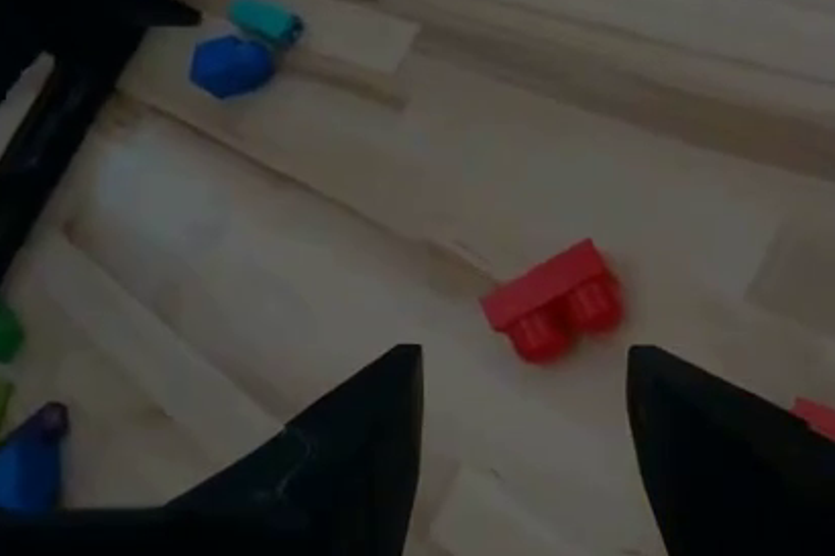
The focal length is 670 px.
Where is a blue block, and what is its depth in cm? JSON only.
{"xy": [233, 68], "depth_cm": 50.0}
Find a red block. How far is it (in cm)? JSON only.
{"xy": [559, 302], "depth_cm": 32.3}
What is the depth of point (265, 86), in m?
0.51
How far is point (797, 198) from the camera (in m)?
0.31
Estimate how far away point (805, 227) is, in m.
0.31
